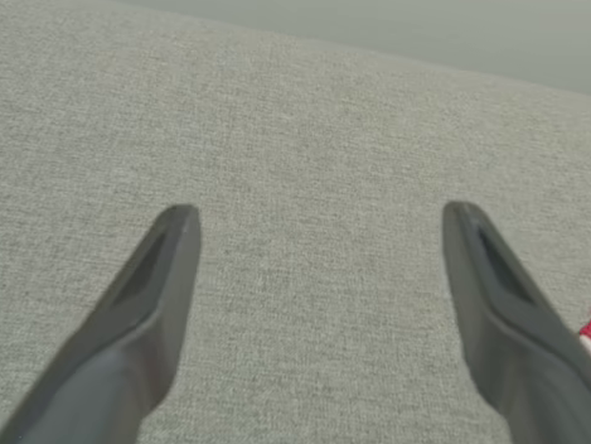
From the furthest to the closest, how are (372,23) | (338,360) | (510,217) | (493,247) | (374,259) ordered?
(372,23), (510,217), (374,259), (338,360), (493,247)

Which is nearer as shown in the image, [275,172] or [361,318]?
[361,318]

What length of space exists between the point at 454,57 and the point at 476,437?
0.543m

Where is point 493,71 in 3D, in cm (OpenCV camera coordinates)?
(22.3, -17.1, 68.2)

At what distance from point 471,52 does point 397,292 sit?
1.648ft

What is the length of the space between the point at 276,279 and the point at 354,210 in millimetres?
56

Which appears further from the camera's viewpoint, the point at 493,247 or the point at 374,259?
the point at 374,259

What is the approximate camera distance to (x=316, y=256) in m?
0.245

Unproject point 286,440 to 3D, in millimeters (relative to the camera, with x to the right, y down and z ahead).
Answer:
(-3, 66, 191)

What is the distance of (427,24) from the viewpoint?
2.121 feet

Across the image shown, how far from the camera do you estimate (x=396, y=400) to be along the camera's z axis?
0.208 meters

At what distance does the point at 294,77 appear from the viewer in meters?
0.354

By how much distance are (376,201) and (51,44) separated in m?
0.196

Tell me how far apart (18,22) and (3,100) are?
8.9cm

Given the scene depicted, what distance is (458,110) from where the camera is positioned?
365 mm

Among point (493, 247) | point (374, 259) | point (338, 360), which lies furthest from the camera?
point (374, 259)

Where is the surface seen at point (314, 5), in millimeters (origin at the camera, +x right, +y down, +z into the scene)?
(20, -230, 637)

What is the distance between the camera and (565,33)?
64.6 cm

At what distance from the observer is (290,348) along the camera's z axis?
0.213 meters

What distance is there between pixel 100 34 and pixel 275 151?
0.467 ft

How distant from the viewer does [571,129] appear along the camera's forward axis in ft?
1.254

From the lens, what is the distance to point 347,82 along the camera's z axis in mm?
364

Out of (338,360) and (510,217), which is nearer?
(338,360)
